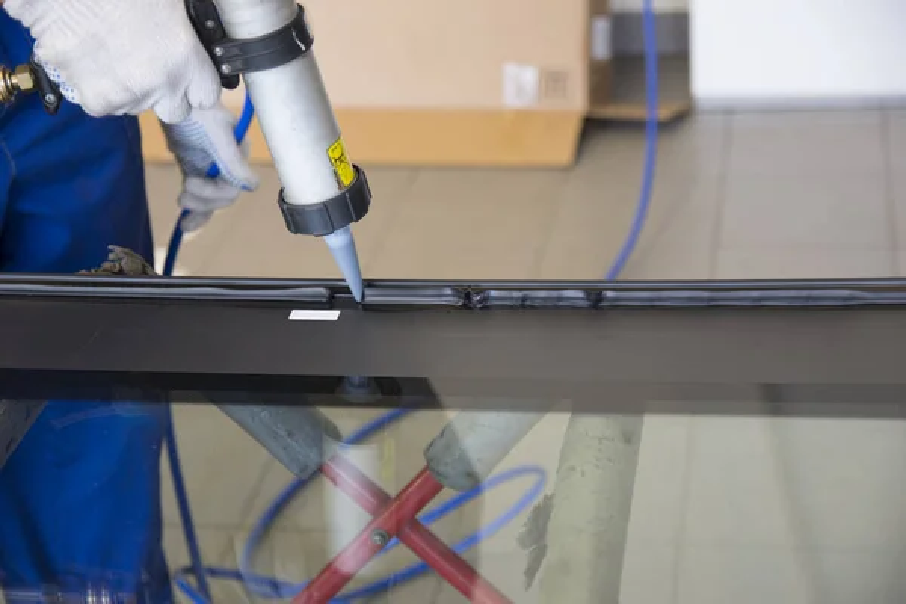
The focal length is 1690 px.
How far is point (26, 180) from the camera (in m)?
1.523
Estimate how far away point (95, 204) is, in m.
1.593
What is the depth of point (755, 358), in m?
1.220
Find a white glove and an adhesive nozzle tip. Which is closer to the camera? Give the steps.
White glove: at (200, 159), depth ≈ 164.7 cm
Adhesive nozzle tip: at (348, 260), depth ≈ 127.2 cm
Depths: 127.2 < 164.7
Closer: adhesive nozzle tip
